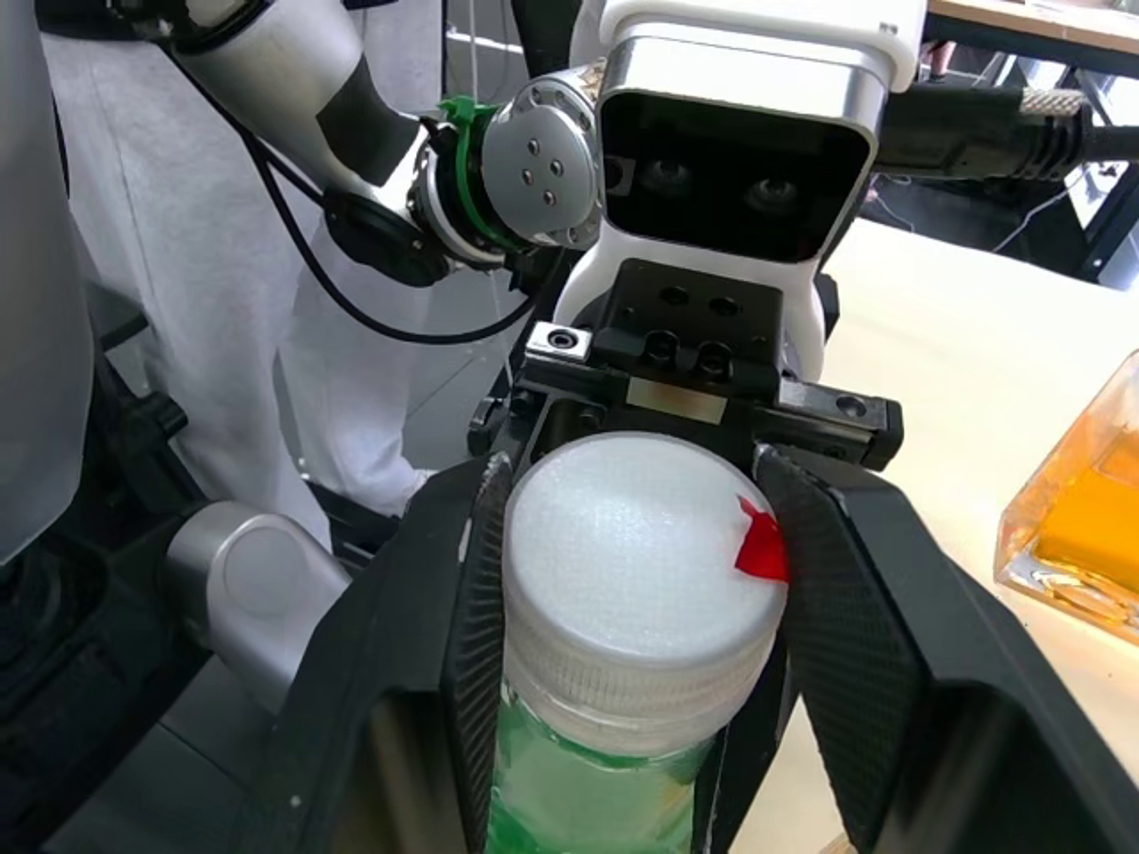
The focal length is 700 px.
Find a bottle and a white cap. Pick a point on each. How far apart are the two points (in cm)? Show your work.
Bottle: pixel (1070, 529), depth ≈ 32.4 cm
White cap: pixel (638, 630), depth ≈ 8.1 cm
Gap in the image plane ≈ 23.0 cm
Depth gap = 32.4 - 8.1 = 24.3 cm
Distance = √(gap in the image plane² + depth gap²) = √(23.0² + 24.3²) = 33.5 cm
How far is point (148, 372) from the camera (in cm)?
66.7
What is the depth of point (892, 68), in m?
0.098
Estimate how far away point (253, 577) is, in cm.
43.1
